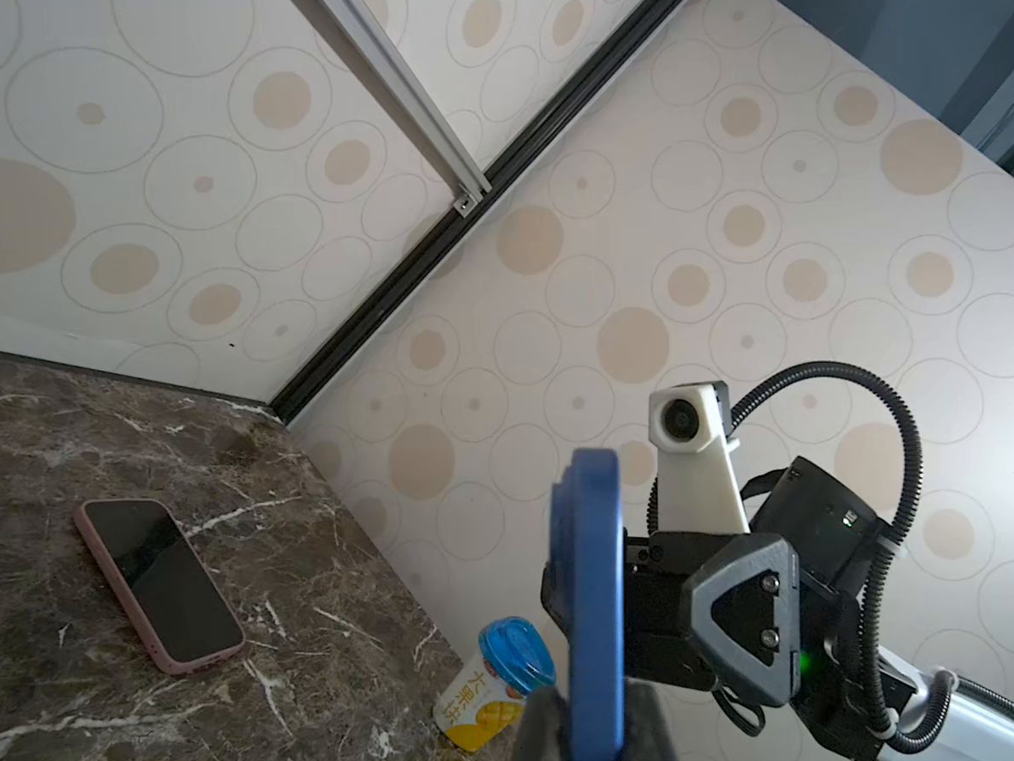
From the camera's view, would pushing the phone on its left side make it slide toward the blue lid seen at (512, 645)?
yes
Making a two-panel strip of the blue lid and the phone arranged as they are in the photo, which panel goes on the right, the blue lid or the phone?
the blue lid
